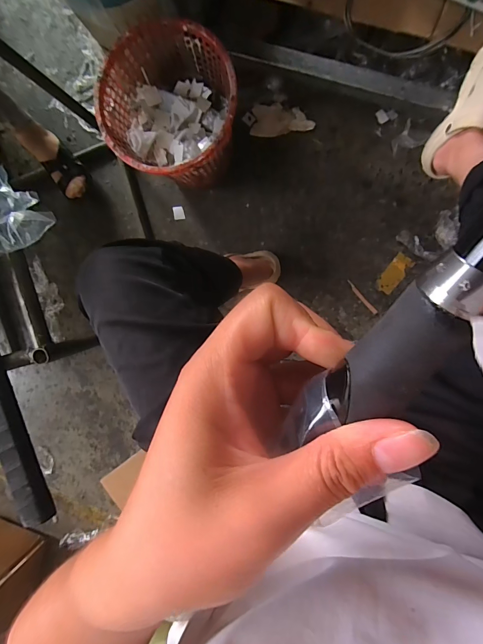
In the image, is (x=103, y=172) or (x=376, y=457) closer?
(x=376, y=457)

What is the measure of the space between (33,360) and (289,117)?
80.4 centimetres

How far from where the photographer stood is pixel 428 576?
19.6 centimetres

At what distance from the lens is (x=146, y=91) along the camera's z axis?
0.711 m

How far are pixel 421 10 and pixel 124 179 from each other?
770mm

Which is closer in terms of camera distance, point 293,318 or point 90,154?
point 293,318

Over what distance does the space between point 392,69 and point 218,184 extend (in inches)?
19.01

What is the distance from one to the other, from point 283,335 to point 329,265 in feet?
2.646

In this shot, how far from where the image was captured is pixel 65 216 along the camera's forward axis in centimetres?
97.8

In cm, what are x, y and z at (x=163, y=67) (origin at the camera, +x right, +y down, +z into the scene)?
(-18.3, -59.9, 76.9)

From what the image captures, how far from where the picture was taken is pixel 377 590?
190 millimetres

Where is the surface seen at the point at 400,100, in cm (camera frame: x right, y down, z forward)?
(30.7, -42.8, 63.1)

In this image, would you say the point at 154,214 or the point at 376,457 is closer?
the point at 376,457

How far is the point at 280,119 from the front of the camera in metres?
0.842

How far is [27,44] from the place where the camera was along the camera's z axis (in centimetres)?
92.1

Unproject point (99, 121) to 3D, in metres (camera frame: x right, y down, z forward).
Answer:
(-0.289, -0.408, 0.664)

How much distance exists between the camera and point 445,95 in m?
0.648

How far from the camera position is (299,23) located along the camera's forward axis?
770 mm

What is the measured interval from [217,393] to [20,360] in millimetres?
496

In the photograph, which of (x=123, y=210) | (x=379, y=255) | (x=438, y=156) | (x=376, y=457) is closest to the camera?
(x=376, y=457)

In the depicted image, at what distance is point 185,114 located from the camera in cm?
72.2

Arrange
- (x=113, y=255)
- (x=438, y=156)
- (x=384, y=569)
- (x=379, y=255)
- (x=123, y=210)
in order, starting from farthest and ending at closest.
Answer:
(x=123, y=210) > (x=379, y=255) > (x=438, y=156) > (x=113, y=255) > (x=384, y=569)

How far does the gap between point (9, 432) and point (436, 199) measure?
1009 millimetres
